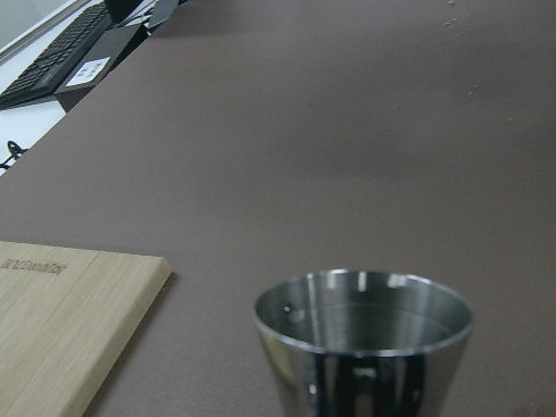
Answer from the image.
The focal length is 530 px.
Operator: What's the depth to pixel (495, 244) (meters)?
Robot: about 0.346 meters
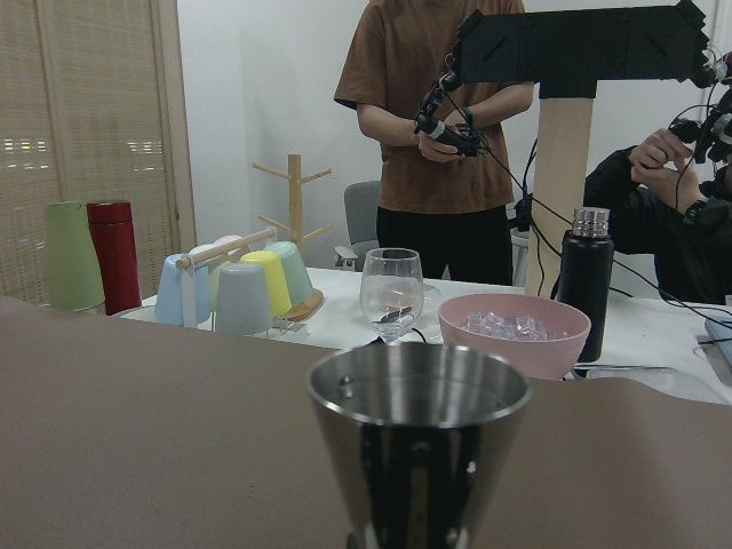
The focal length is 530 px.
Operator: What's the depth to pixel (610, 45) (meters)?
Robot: about 0.945 meters
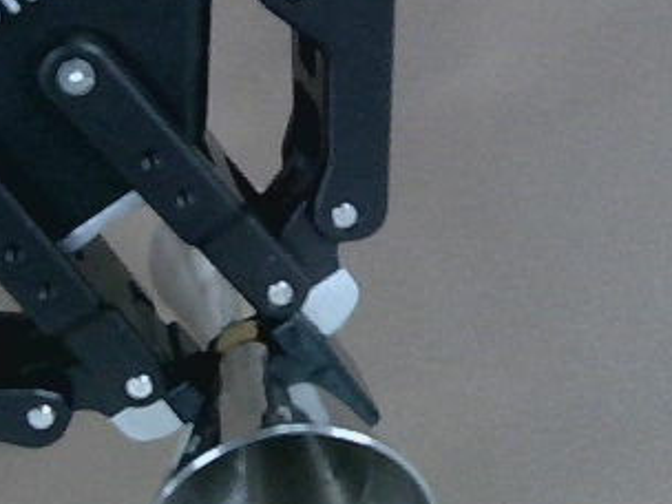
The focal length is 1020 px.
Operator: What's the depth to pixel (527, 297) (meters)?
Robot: about 0.332 meters
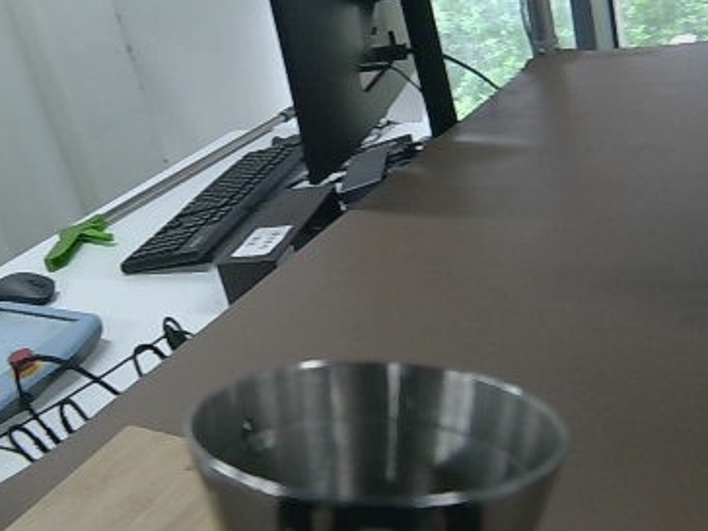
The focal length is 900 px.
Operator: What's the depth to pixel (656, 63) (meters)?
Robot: about 1.274 meters
